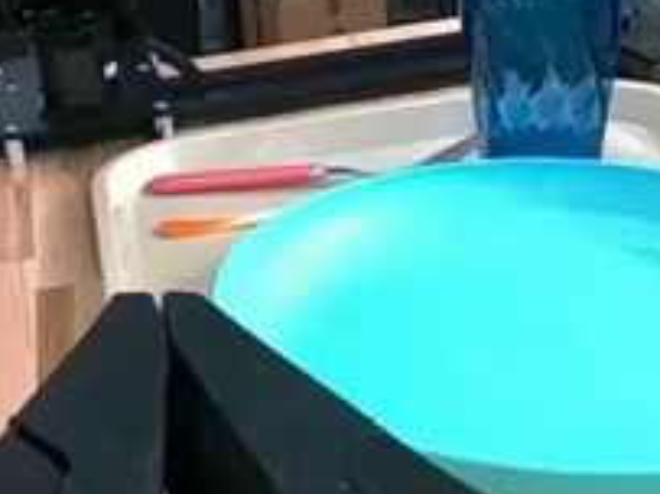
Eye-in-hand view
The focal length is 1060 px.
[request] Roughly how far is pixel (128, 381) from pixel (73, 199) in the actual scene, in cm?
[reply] 57.8 centimeters.
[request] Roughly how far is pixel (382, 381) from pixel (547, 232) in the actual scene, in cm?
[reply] 13.4 centimeters.
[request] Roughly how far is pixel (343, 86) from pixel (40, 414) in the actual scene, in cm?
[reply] 72.0 centimeters.
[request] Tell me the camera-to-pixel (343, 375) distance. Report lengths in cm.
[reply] 44.3 centimeters.
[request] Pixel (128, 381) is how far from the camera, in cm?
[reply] 8.2 centimeters.
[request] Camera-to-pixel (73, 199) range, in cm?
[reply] 64.1 centimeters.
